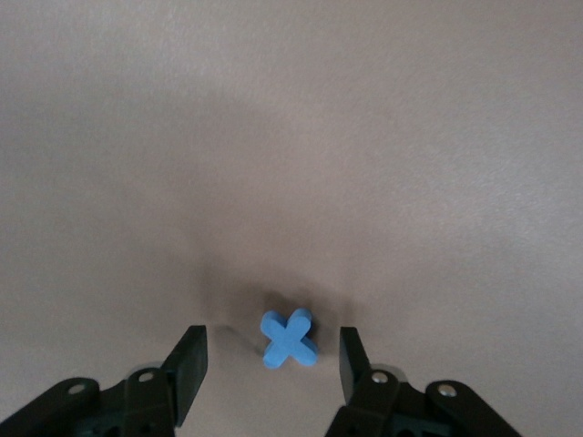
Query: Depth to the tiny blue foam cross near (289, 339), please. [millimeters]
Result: It's roughly 153 millimeters from the lens.
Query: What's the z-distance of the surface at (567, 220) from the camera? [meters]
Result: Maybe 0.148 meters.
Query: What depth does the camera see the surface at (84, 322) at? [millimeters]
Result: It's roughly 165 millimeters from the lens.
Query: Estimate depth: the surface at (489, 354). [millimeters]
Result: Depth: 160 millimeters.
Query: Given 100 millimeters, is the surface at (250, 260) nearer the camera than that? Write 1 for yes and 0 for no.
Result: 0
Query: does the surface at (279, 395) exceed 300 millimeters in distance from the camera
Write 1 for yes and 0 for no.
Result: 0
